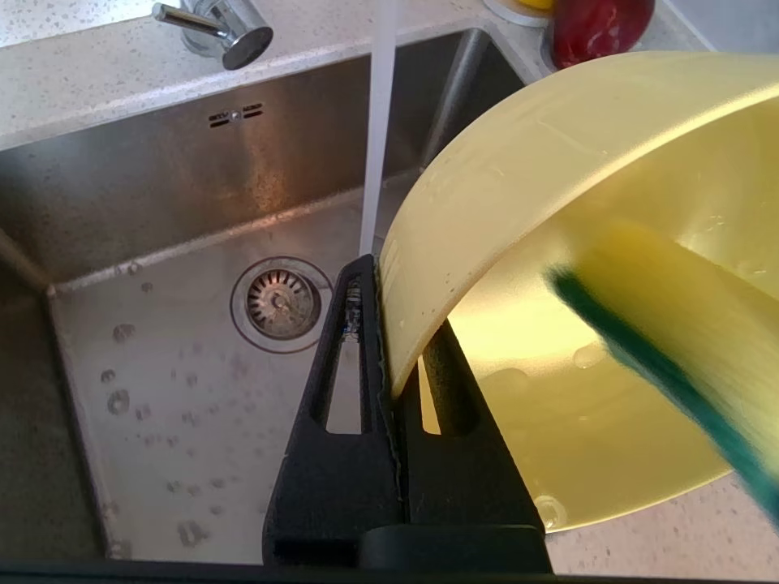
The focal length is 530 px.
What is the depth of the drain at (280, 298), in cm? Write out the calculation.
Actual span ≈ 11.3 cm
Opposite edges: (264, 350), (293, 257)
Span in pixels = √((293 − 264)² + (350 − 257)²) = 97 px
Distance = focal length × actual span / span in pixels = 530 × 11.3 / 97 = 61.7 cm
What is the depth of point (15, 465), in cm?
36.8
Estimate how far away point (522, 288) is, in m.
0.17
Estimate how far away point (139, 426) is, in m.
0.54
